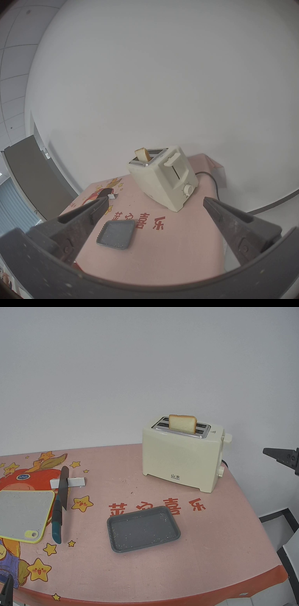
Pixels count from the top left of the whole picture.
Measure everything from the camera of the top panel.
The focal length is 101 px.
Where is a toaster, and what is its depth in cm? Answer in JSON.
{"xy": [160, 181], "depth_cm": 23.5}
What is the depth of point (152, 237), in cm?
22.0
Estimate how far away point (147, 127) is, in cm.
51.2
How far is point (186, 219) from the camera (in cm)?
22.7
